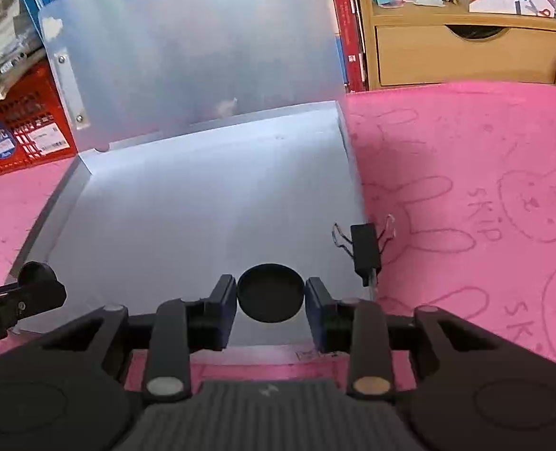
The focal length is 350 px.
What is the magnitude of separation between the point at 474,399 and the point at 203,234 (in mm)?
247

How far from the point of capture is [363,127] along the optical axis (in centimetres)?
32.5

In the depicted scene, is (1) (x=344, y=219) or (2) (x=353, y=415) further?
(1) (x=344, y=219)

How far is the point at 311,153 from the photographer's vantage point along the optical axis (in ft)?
1.007

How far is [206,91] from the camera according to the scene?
13.47 inches

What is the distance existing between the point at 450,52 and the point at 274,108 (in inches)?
7.86

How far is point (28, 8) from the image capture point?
10.85 inches

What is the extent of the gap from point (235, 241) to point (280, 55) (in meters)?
0.190

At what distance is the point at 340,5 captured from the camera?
0.972 feet

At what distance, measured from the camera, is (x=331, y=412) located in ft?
0.170

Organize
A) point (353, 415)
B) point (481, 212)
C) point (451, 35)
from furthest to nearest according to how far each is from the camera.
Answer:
1. point (451, 35)
2. point (481, 212)
3. point (353, 415)

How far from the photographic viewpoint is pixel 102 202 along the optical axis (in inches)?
13.08

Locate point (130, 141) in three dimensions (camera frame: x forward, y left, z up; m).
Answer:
(0.350, 0.158, 0.088)

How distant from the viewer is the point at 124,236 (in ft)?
0.965

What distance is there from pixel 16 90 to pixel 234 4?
311mm

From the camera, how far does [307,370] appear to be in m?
0.193

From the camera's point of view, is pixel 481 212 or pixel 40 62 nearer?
pixel 481 212

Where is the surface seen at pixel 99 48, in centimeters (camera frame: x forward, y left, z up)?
(31.3, 19.4, 18.9)

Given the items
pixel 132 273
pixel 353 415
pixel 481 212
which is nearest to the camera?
pixel 353 415

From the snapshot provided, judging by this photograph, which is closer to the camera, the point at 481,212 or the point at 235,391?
the point at 235,391

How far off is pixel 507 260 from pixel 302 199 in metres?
0.162

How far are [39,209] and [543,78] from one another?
24.71 inches

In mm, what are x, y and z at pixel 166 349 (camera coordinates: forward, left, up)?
(70, 24, -27)
